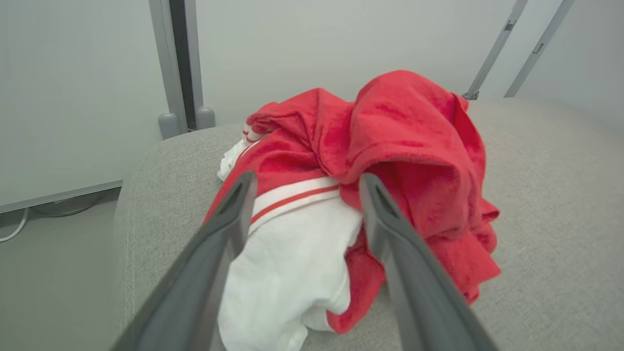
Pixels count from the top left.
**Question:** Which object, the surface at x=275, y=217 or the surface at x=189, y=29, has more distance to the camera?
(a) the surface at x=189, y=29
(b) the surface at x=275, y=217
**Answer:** a

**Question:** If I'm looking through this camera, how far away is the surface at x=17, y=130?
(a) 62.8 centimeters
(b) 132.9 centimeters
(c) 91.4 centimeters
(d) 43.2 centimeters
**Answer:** d

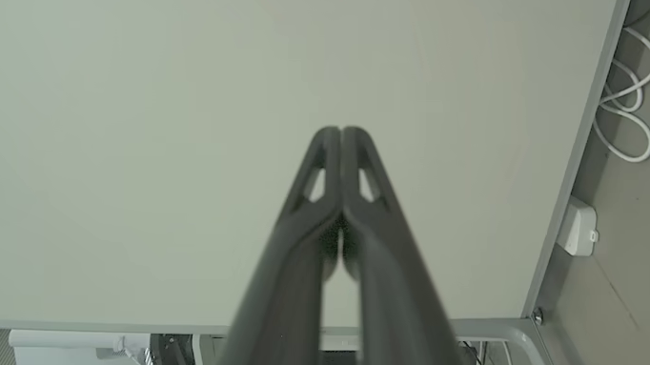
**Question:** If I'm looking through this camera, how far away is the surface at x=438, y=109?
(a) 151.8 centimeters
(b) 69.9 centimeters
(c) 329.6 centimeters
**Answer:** b

